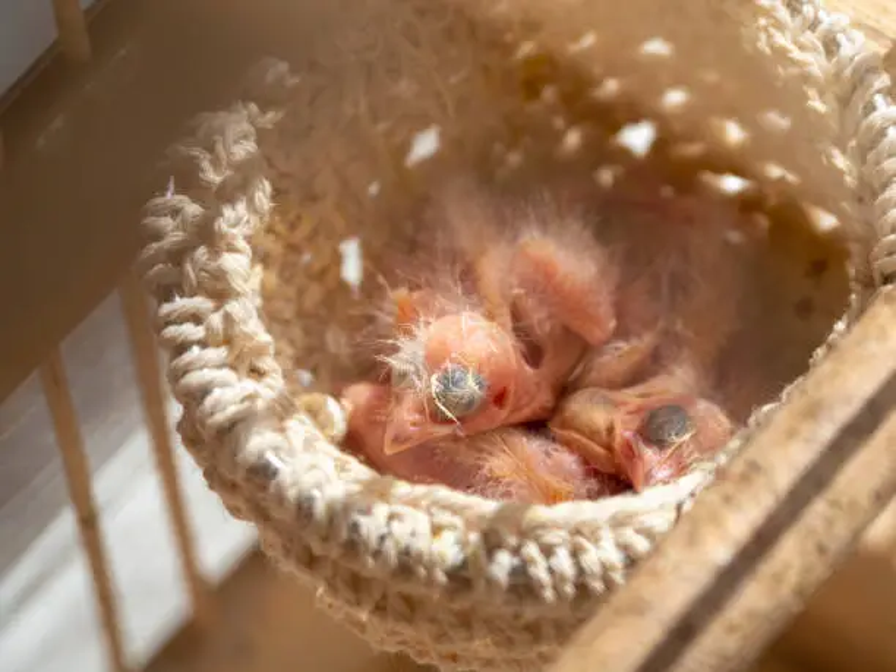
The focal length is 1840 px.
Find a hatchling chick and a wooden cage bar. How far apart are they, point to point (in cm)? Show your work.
Hatchling chick: at (661, 349), depth ~ 27.9 cm
Wooden cage bar: at (163, 438), depth ~ 28.8 cm
Gap across the image ~ 7.8 cm
Depth gap = 28.8 - 27.9 = 0.9 cm
Distance = sqrt(gap across the image**2 + depth gap**2) = sqrt(7.8**2 + 0.9**2) = 7.9 cm
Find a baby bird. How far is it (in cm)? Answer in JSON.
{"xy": [492, 318], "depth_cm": 27.4}
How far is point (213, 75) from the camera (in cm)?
25.0
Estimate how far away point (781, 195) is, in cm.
26.9
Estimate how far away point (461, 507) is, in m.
0.221
